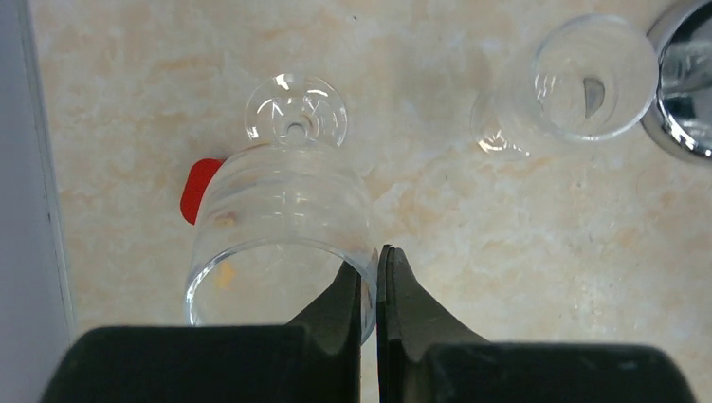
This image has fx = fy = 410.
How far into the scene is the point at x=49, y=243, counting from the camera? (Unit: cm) 45.4 cm
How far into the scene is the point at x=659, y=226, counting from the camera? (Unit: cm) 34.5 cm
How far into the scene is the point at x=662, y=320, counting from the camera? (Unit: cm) 35.0 cm
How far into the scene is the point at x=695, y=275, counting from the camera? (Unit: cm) 34.3 cm
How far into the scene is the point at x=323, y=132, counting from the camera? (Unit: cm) 38.5 cm
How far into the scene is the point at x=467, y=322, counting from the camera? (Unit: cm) 37.8 cm
